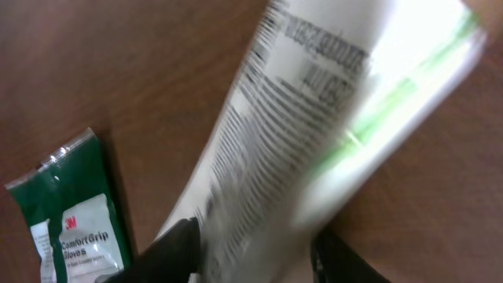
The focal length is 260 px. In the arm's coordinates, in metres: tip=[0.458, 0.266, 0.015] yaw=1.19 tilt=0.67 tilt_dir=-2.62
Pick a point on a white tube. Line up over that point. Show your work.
White tube: pixel (315, 134)
Where the gripper would land: (255, 229)
Offset right in the picture ≈ 0.022 m
Offset up in the picture ≈ 0.037 m
Picture right, in the arm's axes = (cos(yaw), sin(yaw)) = (cos(1.19), sin(1.19)) = (0.372, 0.928)
Picture up, in the arm's axes = (-sin(yaw), cos(yaw)) = (-0.928, 0.372)
Move = offset right * picture right + offset up * picture up = 0.022 * (0.372, 0.928) + 0.037 * (-0.928, 0.372) = (-0.026, 0.034) m
Target = tip + move = (0.458, 0.266) + (-0.026, 0.034) = (0.432, 0.300) m
Distance to move = sqrt((-0.026)^2 + 0.034^2) = 0.043 m
Lined up to begin with (within 0.02 m)? 0.043 >= 0.02, so no
